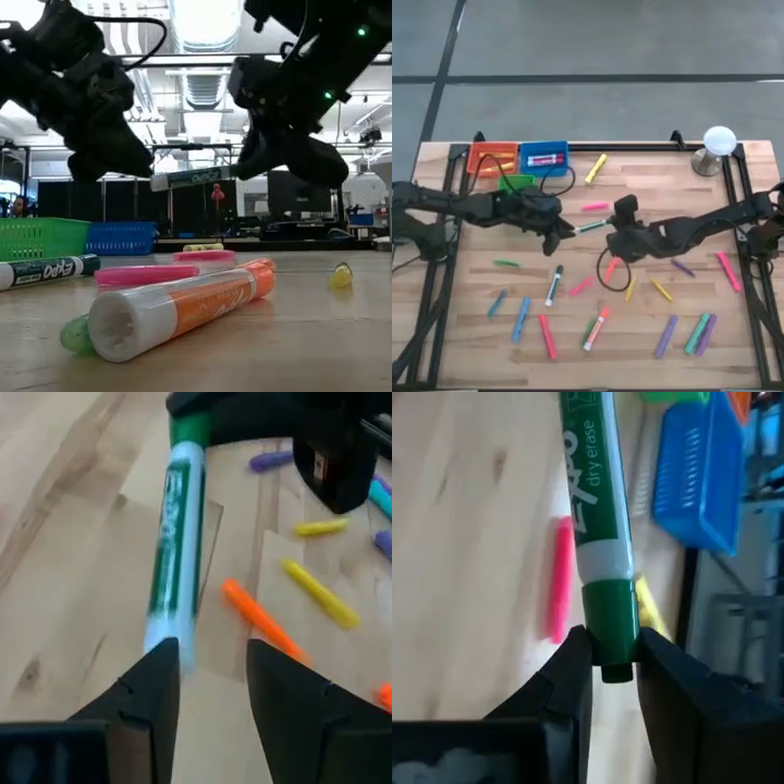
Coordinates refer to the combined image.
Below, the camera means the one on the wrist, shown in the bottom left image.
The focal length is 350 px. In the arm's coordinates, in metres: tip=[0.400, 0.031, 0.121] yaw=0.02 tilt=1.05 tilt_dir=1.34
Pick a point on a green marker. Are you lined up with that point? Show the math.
Green marker: pixel (176, 544)
Going straight down, the gripper lands at: (122, 738)
Offset right in the image ≈ -0.013 m, ignoring height (the point only appears right of the landing spot because of the viewpoint)
Offset up in the image ≈ 0.042 m
Image right, in the arm's axes = (cos(yaw), sin(yaw)) = (cos(0.02), sin(0.02)) = (1.000, 0.020)
Image up, in the arm's axes = (-sin(yaw), cos(yaw)) = (-0.020, 1.000)
Move = offset right × image right + offset up × image up = -0.013 × (1.000, 0.020) + 0.042 × (-0.020, 1.000) = (-0.014, 0.042) m
Goal = tip + move = (0.400, 0.031) + (-0.014, 0.042) = (0.386, 0.073) m
Length of the move = √((-0.014)² + 0.042²) = 0.044 m
Lined up (within 0.02 m)? 0.044 ≥ 0.02, so no
